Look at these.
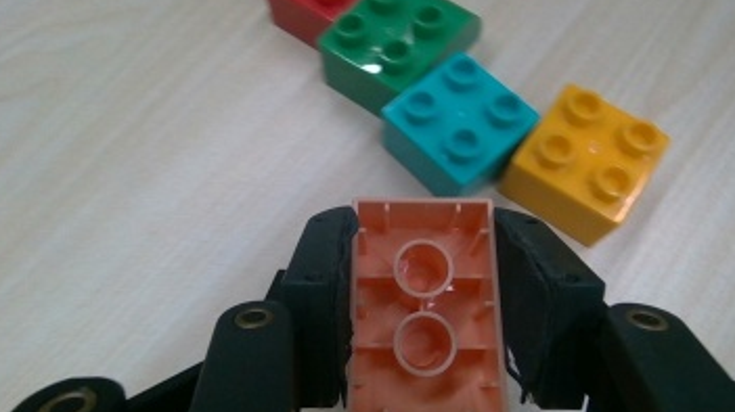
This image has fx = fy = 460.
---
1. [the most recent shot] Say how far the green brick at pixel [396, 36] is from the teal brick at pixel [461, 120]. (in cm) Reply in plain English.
Estimated: 3.3 cm.
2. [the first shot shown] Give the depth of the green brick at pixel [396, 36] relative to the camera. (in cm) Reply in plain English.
Roughly 13.3 cm from the viewpoint.
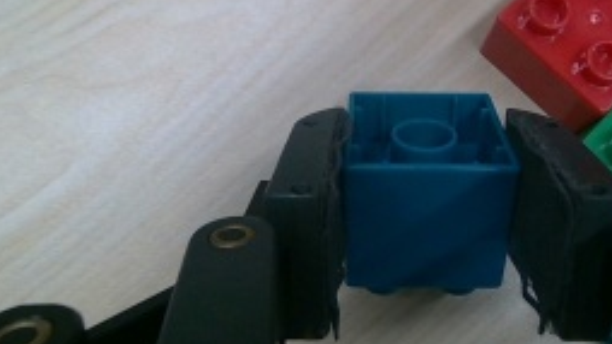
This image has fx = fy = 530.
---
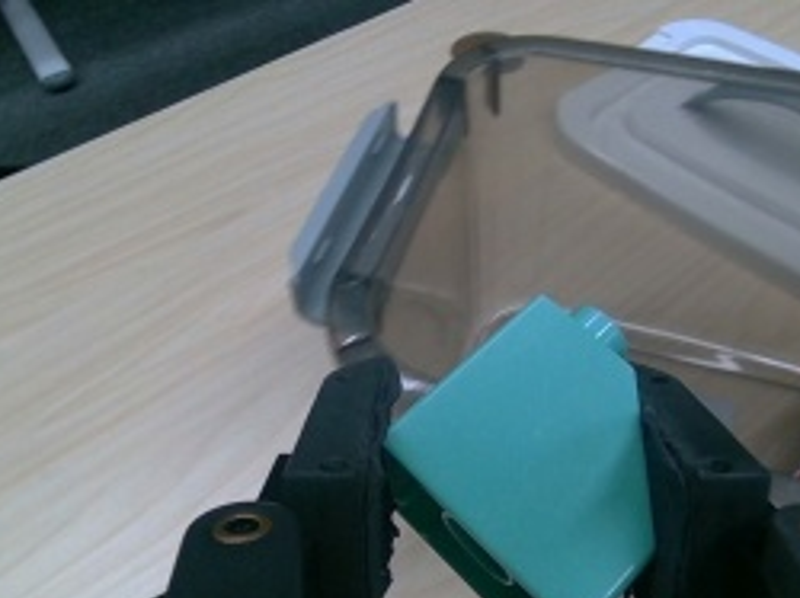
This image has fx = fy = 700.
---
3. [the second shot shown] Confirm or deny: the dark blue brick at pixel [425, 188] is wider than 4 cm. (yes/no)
no
